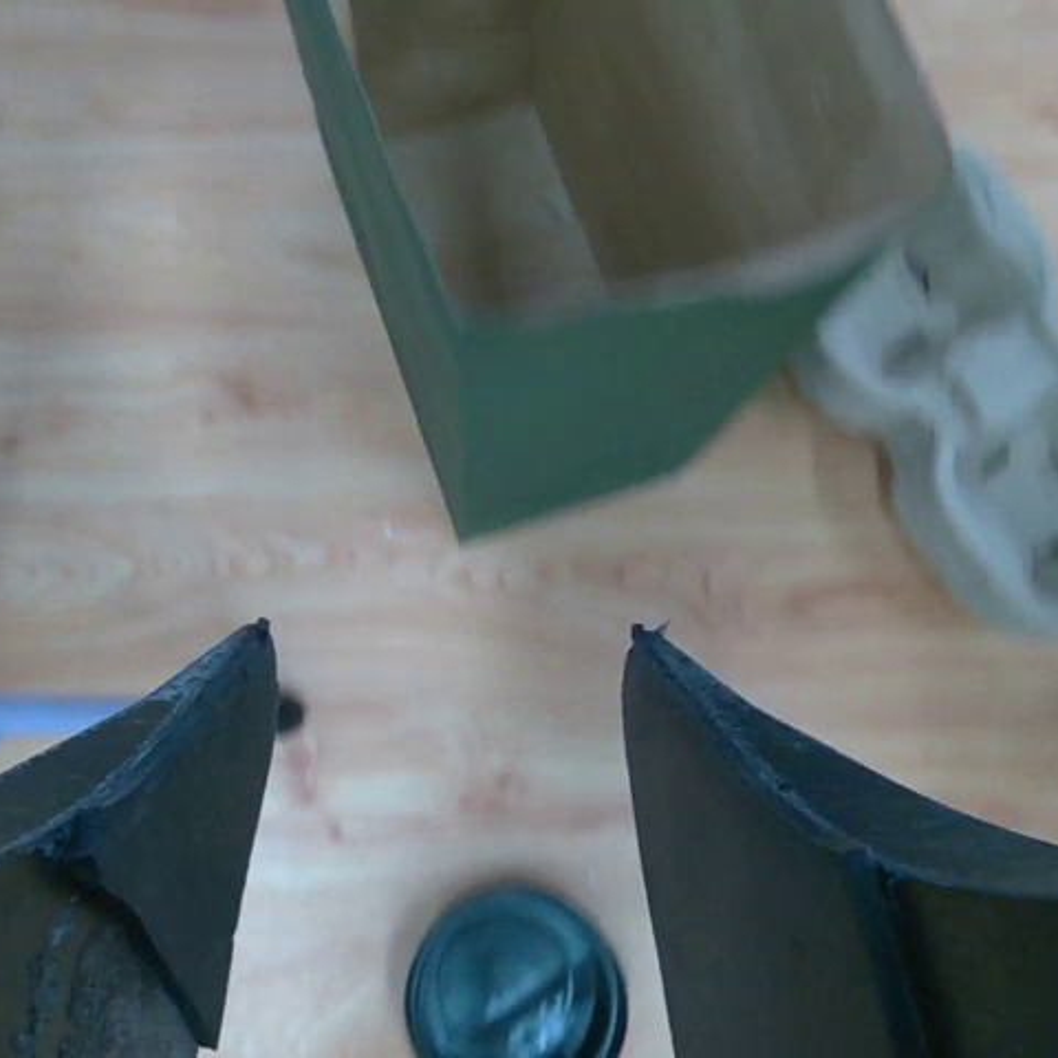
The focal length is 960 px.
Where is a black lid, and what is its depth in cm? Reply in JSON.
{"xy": [514, 979], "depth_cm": 40.1}
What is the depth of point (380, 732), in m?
0.434
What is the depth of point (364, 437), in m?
0.459
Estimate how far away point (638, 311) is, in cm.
19.0
